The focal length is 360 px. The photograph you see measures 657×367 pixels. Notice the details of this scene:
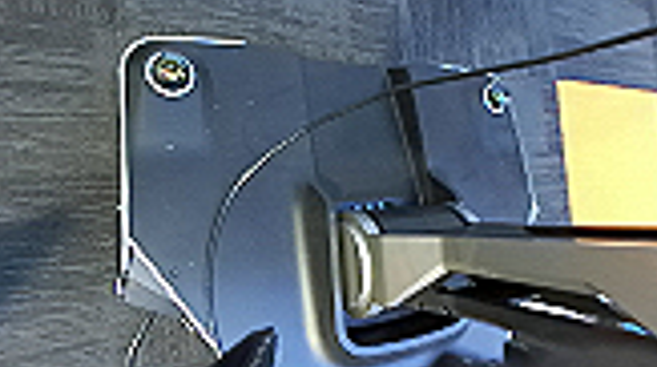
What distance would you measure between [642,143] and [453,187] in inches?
47.31

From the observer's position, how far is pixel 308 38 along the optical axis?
2.704 feet

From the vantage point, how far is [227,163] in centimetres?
43.5

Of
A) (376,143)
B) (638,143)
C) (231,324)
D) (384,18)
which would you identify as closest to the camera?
(231,324)

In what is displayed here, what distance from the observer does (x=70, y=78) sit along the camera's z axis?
0.620 meters

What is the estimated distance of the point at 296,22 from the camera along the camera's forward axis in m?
0.815

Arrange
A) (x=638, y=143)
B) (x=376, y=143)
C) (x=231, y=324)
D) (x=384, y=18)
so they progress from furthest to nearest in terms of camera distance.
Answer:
(x=638, y=143) > (x=384, y=18) > (x=376, y=143) > (x=231, y=324)

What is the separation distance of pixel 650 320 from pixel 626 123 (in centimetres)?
141.6

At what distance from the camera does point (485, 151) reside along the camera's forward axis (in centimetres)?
63.2

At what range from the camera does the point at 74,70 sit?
62.3cm

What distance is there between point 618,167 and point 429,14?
86.7 centimetres

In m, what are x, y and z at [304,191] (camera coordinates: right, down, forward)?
(-0.031, 0.011, 0.466)

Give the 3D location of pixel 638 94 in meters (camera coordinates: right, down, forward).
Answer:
(1.129, -0.322, 1.339)

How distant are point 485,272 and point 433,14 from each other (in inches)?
34.72

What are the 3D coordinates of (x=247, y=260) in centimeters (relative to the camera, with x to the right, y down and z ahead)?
(-9.4, 9.0, 41.7)

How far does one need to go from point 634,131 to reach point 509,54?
62.9 cm

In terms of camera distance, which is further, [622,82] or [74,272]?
[622,82]

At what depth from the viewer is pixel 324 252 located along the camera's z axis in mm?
434

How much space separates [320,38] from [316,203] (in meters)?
0.524

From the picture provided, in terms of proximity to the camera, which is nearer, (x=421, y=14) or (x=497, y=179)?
(x=497, y=179)

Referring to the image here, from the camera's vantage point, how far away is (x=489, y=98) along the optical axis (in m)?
0.655

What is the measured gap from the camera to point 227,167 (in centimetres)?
43.4

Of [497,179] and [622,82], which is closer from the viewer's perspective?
[497,179]
